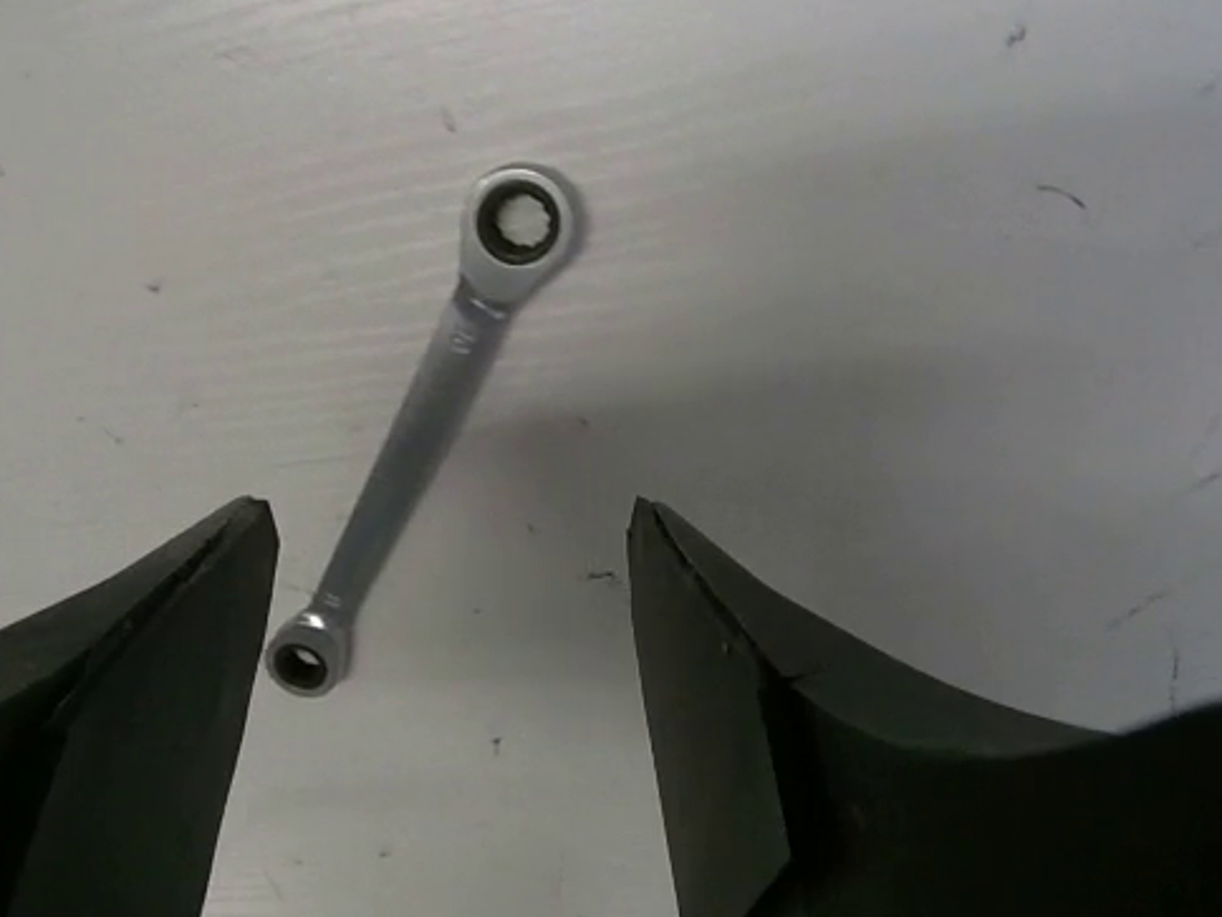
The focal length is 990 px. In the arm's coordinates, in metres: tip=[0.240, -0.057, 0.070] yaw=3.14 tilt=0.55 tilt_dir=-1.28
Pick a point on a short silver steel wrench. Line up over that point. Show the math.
Short silver steel wrench: at (415, 435)
Going straight down, the gripper lands at: (514, 387)
Offset right in the image ≈ -0.021 m
Offset up in the image ≈ -0.012 m
Image right, in the arm's axes = (cos(yaw), sin(yaw)) = (cos(3.14), sin(3.14)) = (-1.000, 0.002)
Image up, in the arm's axes = (-sin(yaw), cos(yaw)) = (-0.002, -1.000)
Move = offset right × image right + offset up × image up = -0.021 × (-1.000, 0.002) + (-0.012) × (-0.002, -1.000) = (0.021, 0.012) m
Goal = tip + move = (0.240, -0.057) + (0.021, 0.012) = (0.261, -0.045) m
Length of the move = √(0.021² + 0.012²) = 0.024 m
Lined up already (within 0.02 m)? 0.024 ≥ 0.02, so no
